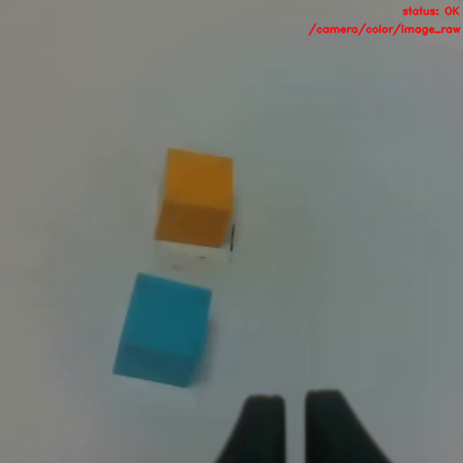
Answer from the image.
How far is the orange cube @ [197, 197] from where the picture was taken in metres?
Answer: about 0.407 m
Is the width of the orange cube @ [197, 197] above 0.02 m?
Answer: yes
